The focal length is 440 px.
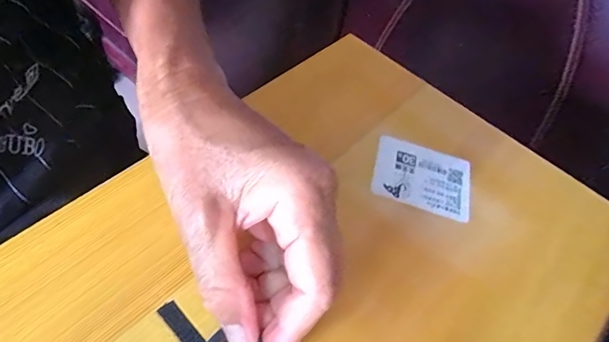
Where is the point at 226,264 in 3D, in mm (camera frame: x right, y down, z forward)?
(-31, 37, 172)

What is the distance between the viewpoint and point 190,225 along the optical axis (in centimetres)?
17.1

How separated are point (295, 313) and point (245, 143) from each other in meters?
0.070

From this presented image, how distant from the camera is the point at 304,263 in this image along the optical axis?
0.548 ft

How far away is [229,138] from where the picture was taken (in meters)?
0.172

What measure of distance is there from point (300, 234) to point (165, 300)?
8.2 centimetres

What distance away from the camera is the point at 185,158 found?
0.173 meters

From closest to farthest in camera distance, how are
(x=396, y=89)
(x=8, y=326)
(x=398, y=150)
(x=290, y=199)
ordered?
(x=290, y=199) < (x=8, y=326) < (x=398, y=150) < (x=396, y=89)

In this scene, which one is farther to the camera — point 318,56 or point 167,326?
point 318,56

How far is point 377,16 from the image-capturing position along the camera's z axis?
1.586 ft

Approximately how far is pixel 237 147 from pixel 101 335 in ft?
0.360

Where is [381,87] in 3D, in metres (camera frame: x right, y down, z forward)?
(0.064, -0.069, 0.373)

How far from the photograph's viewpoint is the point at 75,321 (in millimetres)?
194

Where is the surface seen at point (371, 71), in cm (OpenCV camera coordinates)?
(5.5, -8.2, 36.7)

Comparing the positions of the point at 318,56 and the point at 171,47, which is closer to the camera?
the point at 171,47

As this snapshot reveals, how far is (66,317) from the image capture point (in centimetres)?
19.4

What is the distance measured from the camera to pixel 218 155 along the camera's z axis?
17.0cm

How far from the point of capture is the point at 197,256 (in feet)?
0.565

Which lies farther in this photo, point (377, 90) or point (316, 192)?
point (377, 90)

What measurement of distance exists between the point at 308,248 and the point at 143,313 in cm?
9.1

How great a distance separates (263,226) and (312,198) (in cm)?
4.8

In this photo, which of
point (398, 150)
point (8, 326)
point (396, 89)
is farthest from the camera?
point (396, 89)

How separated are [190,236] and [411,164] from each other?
163 mm
